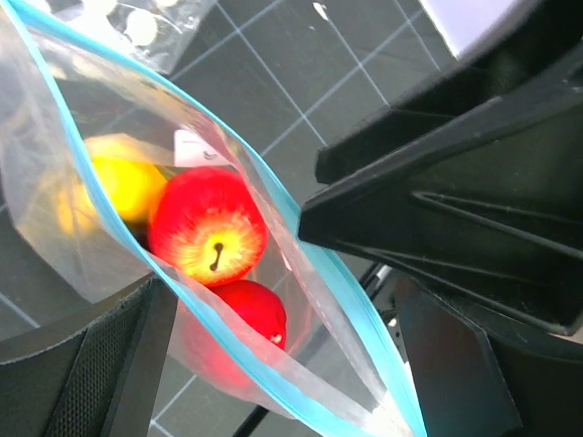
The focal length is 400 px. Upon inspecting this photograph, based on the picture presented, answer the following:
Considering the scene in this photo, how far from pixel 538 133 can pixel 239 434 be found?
387 millimetres

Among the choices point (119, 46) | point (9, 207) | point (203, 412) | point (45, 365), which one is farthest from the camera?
point (203, 412)

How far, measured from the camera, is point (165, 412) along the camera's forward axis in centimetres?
35.5

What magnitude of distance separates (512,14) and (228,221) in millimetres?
173

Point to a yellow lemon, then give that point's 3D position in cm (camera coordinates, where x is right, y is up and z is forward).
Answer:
[123, 186], at (-12.3, 2.3, 28.9)

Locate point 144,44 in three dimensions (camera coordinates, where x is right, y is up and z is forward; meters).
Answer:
(-0.130, 0.153, 0.351)

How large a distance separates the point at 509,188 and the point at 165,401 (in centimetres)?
35.3

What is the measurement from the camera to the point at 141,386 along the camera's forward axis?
0.112m

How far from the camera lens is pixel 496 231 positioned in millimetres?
106

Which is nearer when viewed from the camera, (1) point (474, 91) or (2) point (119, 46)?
(1) point (474, 91)

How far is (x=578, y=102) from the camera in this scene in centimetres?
8.2

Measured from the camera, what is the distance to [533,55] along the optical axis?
123 mm

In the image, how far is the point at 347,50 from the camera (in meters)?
0.463

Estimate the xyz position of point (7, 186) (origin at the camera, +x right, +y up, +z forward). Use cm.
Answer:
(-22.1, 2.5, 30.6)

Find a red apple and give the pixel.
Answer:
[208, 227]

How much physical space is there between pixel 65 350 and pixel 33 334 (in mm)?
16

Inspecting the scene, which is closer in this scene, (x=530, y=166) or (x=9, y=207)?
(x=530, y=166)

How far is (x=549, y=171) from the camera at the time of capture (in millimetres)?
97

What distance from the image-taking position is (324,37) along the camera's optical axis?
45.0 centimetres
